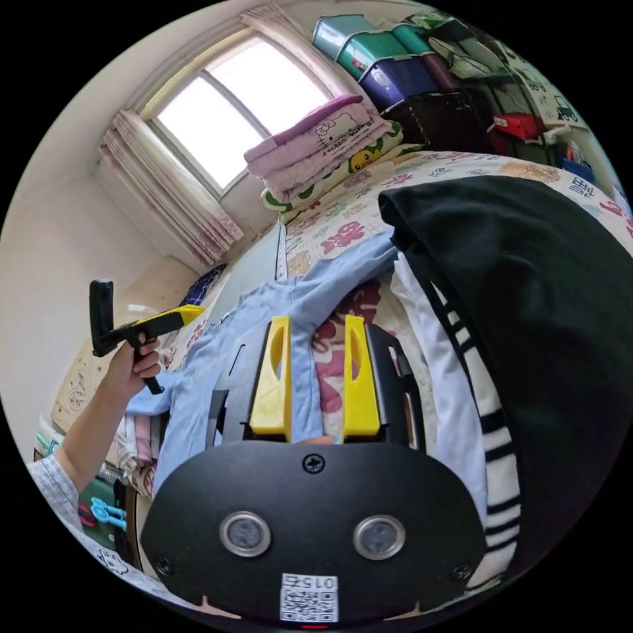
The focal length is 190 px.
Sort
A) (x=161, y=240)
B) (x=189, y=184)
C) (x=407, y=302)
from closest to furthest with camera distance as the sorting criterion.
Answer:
1. (x=407, y=302)
2. (x=189, y=184)
3. (x=161, y=240)

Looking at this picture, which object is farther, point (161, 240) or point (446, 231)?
point (161, 240)

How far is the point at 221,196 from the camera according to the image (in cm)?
169.4

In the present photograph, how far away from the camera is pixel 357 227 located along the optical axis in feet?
1.826

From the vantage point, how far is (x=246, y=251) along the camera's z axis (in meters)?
1.739

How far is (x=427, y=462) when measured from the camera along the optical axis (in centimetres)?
4.1

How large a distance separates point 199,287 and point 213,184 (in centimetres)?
134.7

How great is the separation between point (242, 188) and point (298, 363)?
214.7cm

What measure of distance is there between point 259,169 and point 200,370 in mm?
1297

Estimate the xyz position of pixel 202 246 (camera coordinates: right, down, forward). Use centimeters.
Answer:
(-137.5, -92.1, 195.0)

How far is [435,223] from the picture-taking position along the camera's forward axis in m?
0.135

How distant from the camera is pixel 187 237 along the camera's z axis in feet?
6.043

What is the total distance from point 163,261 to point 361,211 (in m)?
2.629

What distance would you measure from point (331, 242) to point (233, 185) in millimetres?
1857

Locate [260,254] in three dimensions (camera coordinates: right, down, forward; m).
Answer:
(-0.346, -0.433, 1.134)

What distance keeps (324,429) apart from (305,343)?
171 millimetres

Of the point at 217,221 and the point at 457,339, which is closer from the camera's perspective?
the point at 457,339

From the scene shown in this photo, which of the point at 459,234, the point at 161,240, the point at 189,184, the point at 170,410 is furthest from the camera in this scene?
the point at 161,240

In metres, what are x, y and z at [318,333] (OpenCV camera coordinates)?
(0.008, 0.025, 0.381)

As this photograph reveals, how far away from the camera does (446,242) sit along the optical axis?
127 mm

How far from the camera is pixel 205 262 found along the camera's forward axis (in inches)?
84.14

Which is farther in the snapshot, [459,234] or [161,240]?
[161,240]

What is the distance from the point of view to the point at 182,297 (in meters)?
1.929
